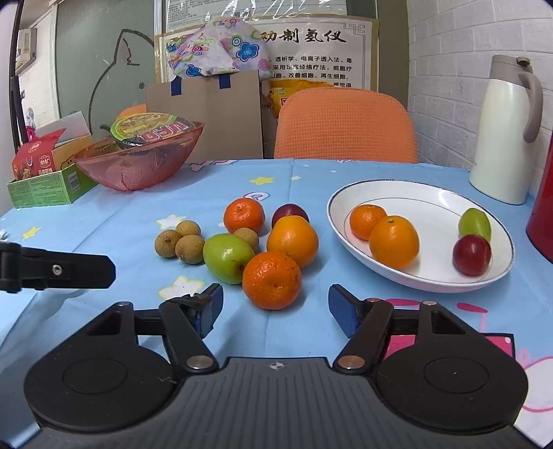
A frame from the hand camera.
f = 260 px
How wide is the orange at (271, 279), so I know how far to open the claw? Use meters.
I'd say 0.040 m.
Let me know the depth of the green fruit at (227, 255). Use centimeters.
Looks like 19.0 cm.
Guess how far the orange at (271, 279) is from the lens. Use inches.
I'd estimate 6.5 in.
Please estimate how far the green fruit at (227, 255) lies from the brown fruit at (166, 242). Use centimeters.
About 7.4 cm, straight-line.
